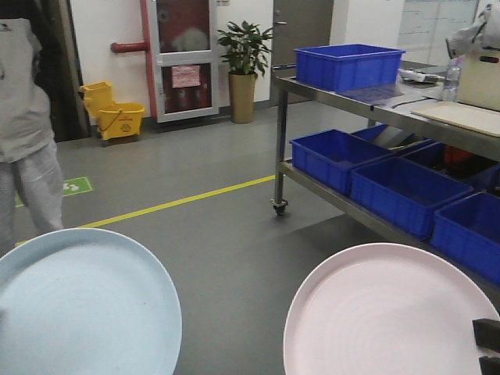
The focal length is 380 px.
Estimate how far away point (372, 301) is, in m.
0.356
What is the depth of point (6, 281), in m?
0.347
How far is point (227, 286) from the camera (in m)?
1.927
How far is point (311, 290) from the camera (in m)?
0.365
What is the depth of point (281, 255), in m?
2.122
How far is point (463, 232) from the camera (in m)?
1.414
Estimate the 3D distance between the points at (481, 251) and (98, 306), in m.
1.373
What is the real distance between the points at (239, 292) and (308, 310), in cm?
156.3
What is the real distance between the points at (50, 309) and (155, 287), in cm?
9.3
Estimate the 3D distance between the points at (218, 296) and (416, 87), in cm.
147.3
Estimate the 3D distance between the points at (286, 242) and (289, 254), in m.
0.136
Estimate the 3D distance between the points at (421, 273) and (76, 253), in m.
0.328
